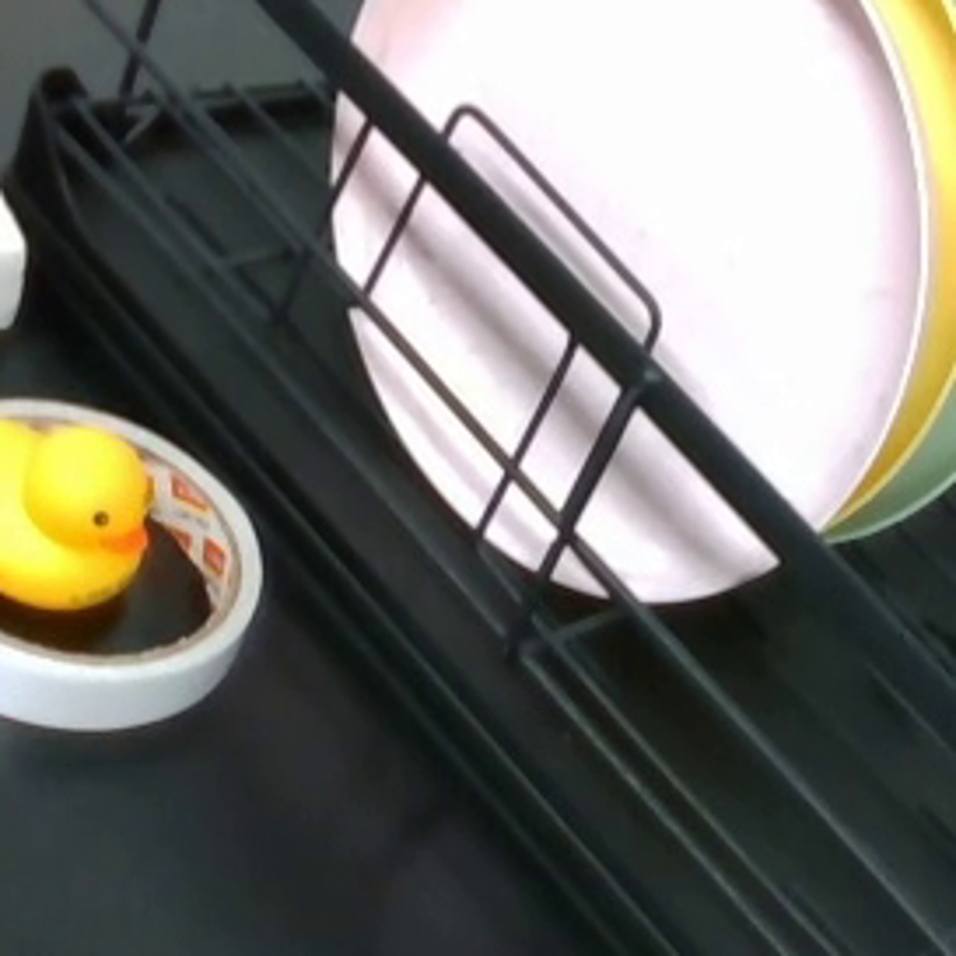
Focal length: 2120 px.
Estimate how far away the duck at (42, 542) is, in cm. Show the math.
Actual size ≈ 4.2 cm
Endpoints: (39, 606), (49, 428)
Size in the image = √((49 − 39)² + (606 − 428)²) = 178 px
Distance = focal length × actual size ÷ size in the image = 2120 × 4.2 ÷ 178 = 50.0 cm
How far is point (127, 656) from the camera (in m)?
0.52
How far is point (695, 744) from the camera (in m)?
0.57
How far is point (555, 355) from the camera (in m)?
0.57
